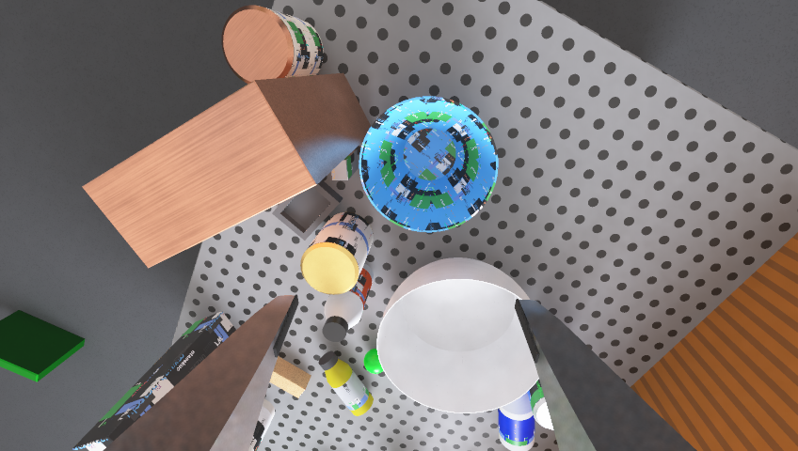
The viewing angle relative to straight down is 24°.
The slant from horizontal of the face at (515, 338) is 67°.
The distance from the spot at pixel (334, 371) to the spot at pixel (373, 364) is 7.0 cm.
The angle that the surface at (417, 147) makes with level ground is 0°.
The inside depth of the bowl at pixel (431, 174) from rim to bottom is 7.5 cm.
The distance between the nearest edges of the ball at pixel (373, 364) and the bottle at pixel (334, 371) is 3.1 cm.
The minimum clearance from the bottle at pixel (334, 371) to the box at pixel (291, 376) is 4.4 cm.
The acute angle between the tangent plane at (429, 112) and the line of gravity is 30°.
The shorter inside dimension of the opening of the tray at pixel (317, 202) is 4.3 cm.
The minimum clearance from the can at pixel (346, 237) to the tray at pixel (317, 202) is 0.5 cm.
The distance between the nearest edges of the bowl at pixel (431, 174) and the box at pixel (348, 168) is 2.5 cm.
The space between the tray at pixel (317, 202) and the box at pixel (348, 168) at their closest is 3.5 cm.
